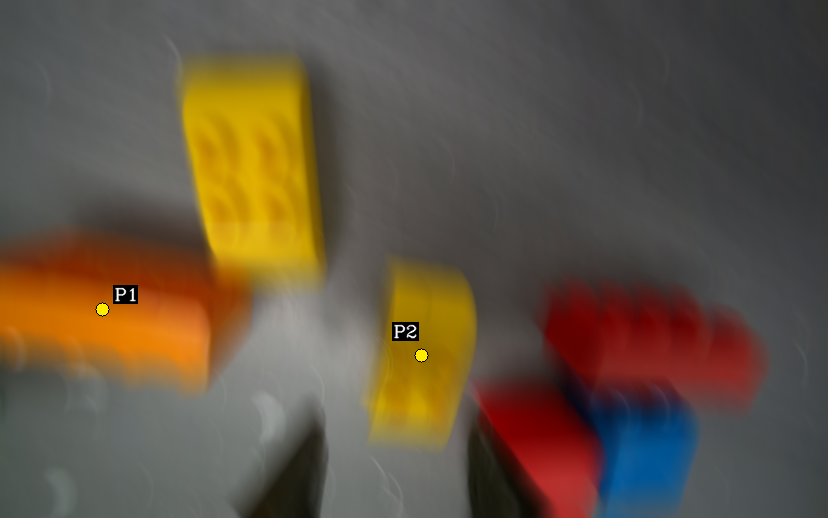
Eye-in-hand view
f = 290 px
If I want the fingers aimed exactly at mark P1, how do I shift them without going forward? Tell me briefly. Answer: 3.3 inches left and 1.6 inches up, roughly.
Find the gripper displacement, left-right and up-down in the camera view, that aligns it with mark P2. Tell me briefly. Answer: Correction is 0.3 inches right and 0.5 inches up.
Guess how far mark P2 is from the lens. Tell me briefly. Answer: It's 4.2 inches away.
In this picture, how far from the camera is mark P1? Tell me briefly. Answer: I'd say 3.2 inches.
